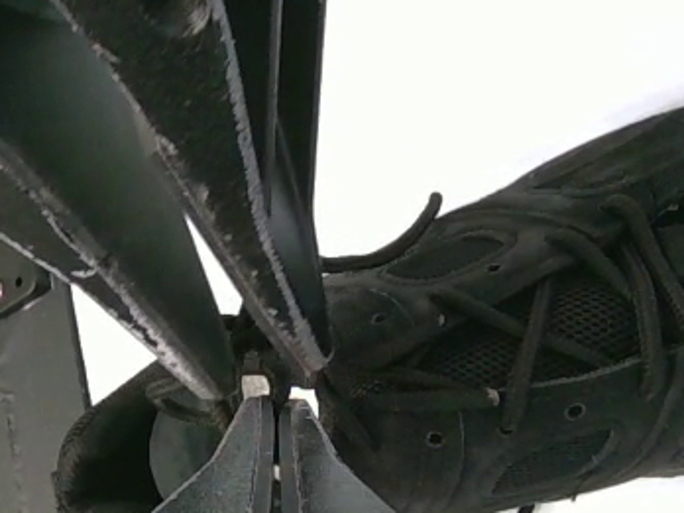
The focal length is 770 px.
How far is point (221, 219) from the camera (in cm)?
11.3
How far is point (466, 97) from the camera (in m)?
0.287
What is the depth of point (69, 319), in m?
0.409
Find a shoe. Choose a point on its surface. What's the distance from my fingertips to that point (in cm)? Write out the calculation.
Where the fingertips would meet: at (277, 412), depth ≈ 14.9 cm
Shoe: at (671, 305), depth ≈ 16.6 cm
Ahead = object depth - fingertip depth = 16.6 - 14.9 = 1.7 cm
Right of the fingertips ≈ 8.5 cm
Down from the fingertips ≈ -2.1 cm
Total distance = √(ahead² + right² + down²) = √(1.7² + 8.5² + (-2.1)²) = 8.9 cm
